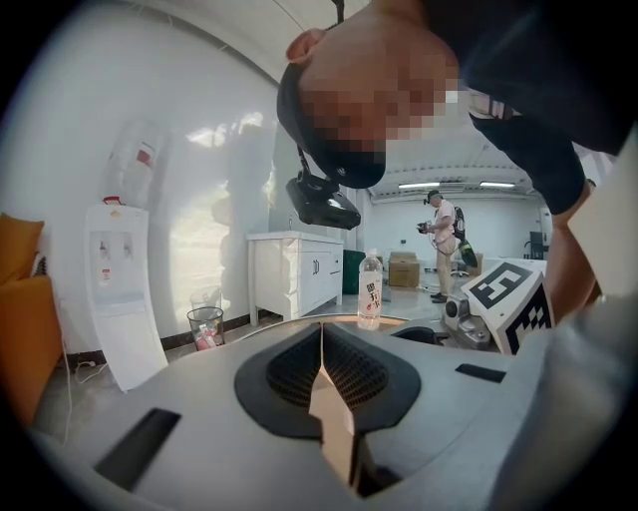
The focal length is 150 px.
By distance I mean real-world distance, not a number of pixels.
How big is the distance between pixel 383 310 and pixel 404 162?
12.580 ft

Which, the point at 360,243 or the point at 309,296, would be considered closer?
the point at 309,296

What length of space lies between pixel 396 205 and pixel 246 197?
5.211 m

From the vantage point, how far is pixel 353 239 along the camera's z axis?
4.166m

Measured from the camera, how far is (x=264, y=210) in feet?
4.868

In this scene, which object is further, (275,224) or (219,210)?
(275,224)

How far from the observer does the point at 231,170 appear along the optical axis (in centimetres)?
112.6

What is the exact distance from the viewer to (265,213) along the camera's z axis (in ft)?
4.912

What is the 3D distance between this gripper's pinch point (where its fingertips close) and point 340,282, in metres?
1.846

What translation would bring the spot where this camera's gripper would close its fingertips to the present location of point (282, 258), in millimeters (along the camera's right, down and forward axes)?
(-274, -8, 982)

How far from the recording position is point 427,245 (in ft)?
14.778

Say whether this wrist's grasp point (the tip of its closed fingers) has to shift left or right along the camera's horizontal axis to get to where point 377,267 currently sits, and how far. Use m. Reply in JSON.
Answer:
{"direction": "right", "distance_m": 0.158}

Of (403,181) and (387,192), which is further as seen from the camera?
(387,192)

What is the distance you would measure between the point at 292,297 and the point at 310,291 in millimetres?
241

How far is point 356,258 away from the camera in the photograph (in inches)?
86.00

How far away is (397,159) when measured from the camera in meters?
3.227

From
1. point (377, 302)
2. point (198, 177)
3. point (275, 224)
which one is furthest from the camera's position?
point (275, 224)

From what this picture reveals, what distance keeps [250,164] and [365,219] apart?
4.161m

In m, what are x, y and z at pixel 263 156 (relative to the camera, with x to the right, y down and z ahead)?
(-0.593, -1.047, 1.408)

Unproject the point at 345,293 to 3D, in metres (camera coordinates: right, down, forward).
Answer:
(0.441, 0.674, 2.391)

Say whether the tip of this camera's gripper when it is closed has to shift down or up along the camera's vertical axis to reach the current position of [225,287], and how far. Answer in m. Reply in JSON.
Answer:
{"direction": "down", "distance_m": 0.245}

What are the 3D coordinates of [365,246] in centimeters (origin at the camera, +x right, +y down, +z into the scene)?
(152.6, -22.5, 476.1)

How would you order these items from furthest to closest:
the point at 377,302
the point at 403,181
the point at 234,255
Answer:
1. the point at 403,181
2. the point at 234,255
3. the point at 377,302

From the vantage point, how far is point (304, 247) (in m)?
1.192

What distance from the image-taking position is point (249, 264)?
128.6cm

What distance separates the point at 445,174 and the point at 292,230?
447.2cm

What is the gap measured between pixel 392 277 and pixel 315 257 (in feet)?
7.255
